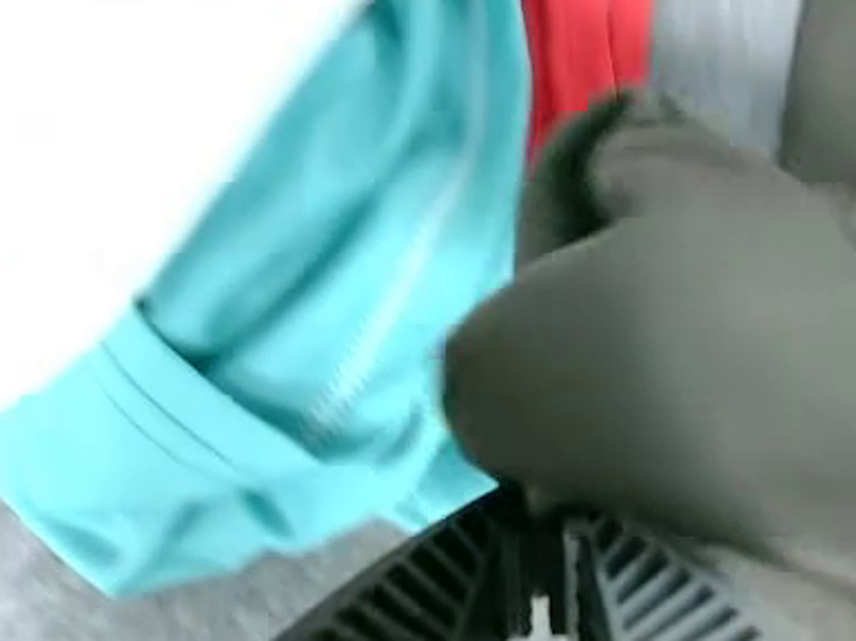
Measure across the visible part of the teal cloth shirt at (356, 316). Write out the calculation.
Real span ~ 13.3 cm
Edges: (100, 586), (524, 141)
Span in pixels = sqrt((524 - 100)**2 + (586 - 141)**2) = 615 px
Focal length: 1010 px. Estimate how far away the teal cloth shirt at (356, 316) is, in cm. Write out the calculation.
Depth = focal length * real span / span in pixels = 1010 * 13.3 / 615 = 21.8 cm
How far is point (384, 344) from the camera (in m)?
0.20
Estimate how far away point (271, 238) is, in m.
0.20
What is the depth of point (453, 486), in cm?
21.7
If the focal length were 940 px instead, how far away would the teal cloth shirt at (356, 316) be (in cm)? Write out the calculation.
Depth = focal length * real span / span in pixels = 940 * 13.3 / 615 = 20.3 cm
